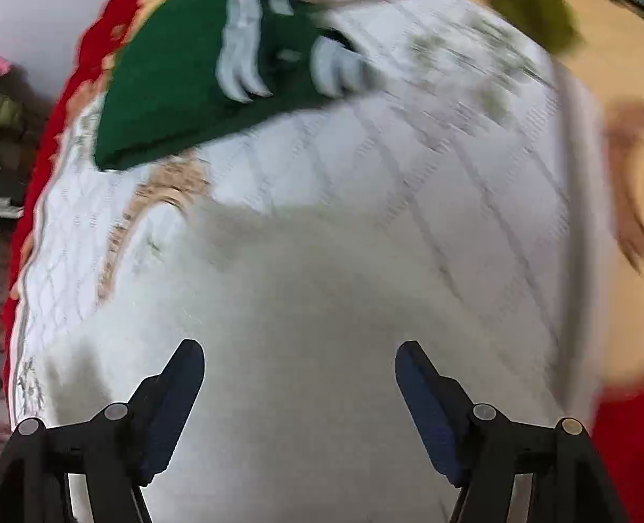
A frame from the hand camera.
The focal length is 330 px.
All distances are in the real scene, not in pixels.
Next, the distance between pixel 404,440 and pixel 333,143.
196 mm.

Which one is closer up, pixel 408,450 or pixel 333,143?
Pixel 408,450.

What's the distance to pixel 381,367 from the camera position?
182 mm.

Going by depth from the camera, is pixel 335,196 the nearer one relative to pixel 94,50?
Yep.

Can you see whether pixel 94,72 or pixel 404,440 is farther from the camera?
Pixel 94,72.

